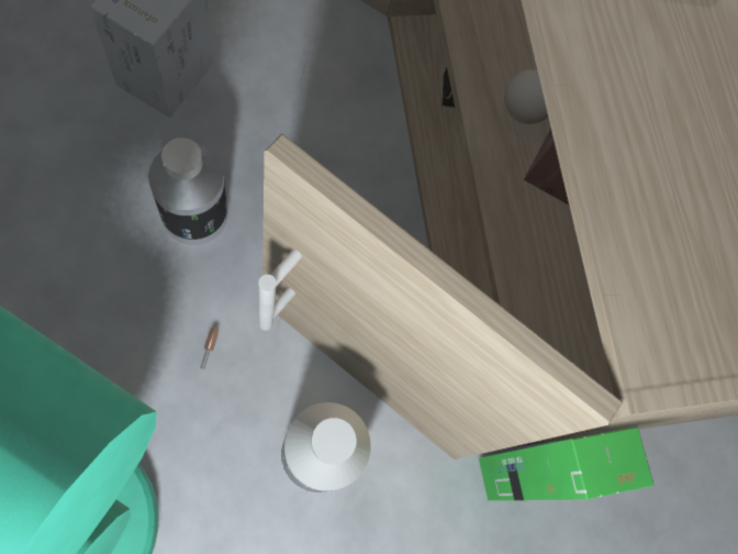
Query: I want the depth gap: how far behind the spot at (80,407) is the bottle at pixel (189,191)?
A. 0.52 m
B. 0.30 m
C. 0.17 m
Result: B. 0.30 m
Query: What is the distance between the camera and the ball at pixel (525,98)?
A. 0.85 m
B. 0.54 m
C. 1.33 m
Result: B. 0.54 m
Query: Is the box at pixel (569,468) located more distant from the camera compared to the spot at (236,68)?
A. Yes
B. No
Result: B. No
